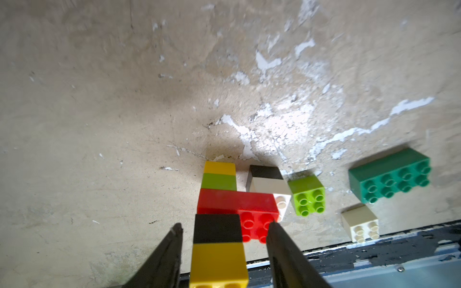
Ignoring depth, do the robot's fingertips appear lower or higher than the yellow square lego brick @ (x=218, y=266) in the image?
higher
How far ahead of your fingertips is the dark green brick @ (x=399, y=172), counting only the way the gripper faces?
roughly 66 mm
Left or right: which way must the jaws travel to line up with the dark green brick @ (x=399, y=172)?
right
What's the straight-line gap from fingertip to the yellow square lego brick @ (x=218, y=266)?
roughly 17 mm
